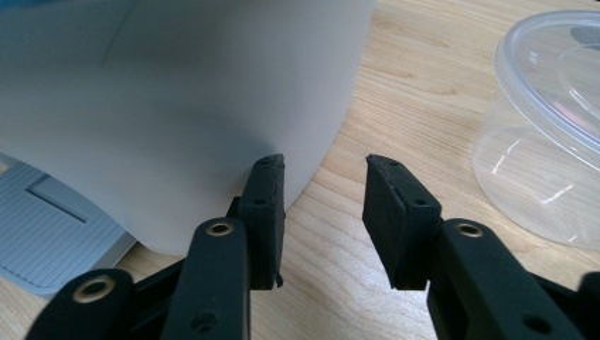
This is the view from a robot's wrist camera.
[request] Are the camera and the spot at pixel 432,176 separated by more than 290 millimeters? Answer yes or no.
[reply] No.
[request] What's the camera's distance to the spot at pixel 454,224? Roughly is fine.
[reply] About 73 millimeters.
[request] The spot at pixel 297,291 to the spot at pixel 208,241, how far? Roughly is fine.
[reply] About 82 millimeters.
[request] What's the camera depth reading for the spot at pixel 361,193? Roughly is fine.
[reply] About 168 millimeters.
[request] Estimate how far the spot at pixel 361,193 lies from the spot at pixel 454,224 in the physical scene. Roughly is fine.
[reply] About 94 millimeters.
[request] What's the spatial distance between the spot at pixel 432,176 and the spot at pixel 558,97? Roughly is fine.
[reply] About 67 millimeters.
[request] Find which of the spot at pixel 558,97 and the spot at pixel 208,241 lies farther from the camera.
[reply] The spot at pixel 558,97.
